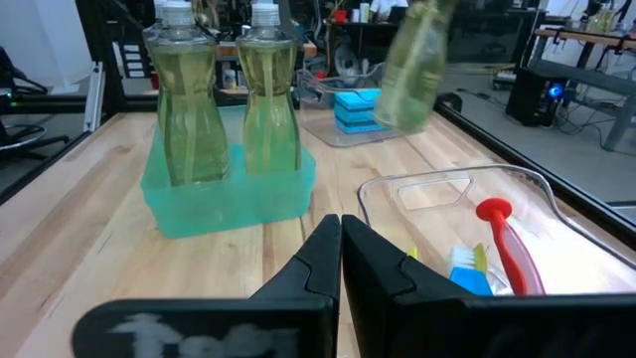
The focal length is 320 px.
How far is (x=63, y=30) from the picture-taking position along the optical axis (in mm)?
3070

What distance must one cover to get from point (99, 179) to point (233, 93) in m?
0.39

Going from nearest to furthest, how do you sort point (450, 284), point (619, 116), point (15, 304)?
point (450, 284) → point (15, 304) → point (619, 116)

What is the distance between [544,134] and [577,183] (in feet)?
3.22

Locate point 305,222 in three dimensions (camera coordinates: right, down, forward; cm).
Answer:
(-1.5, 5.0, 38.2)

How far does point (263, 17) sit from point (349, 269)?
28.3 centimetres

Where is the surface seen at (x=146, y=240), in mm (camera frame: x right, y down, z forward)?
(-184, 65, 346)

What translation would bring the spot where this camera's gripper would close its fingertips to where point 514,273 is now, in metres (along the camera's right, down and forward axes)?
(0.139, 0.053, 0.136)

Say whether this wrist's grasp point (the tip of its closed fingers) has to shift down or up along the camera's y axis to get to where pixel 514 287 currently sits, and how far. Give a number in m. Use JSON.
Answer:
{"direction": "down", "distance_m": 0.063}

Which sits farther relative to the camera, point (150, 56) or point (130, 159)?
point (130, 159)

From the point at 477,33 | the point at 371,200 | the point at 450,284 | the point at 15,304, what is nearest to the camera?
the point at 450,284

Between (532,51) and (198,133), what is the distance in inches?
157.16

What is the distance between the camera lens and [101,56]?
64.9cm

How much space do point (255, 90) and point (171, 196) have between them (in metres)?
0.14

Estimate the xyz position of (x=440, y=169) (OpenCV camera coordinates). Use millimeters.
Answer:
(174, -14, 458)

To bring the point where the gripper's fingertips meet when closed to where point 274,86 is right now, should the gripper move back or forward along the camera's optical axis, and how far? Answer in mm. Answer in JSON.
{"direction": "forward", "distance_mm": 220}

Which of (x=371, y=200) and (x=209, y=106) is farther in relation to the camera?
(x=371, y=200)

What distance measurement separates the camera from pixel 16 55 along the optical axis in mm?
2950

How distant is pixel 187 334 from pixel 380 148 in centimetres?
55.0

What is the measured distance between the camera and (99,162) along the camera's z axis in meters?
0.50

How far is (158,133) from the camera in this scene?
365mm

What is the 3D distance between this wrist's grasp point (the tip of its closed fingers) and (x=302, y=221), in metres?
0.28

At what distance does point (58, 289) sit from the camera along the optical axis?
285mm

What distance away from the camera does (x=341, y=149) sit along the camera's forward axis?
0.56 metres

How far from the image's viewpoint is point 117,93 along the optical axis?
26.83 inches

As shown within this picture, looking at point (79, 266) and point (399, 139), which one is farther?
point (399, 139)

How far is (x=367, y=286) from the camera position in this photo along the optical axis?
0.07 m
